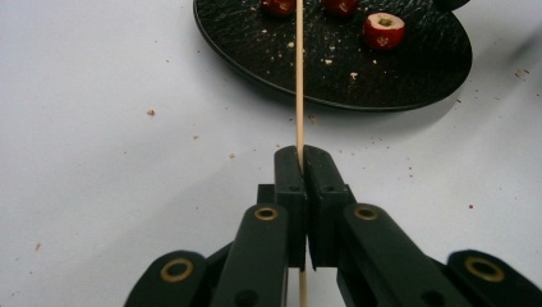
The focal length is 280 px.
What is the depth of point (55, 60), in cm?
17.9
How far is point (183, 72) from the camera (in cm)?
18.6
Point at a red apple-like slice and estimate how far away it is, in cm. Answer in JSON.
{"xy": [382, 32], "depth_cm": 19.5}
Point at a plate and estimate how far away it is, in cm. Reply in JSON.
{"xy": [359, 79], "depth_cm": 18.3}
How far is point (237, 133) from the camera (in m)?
0.162
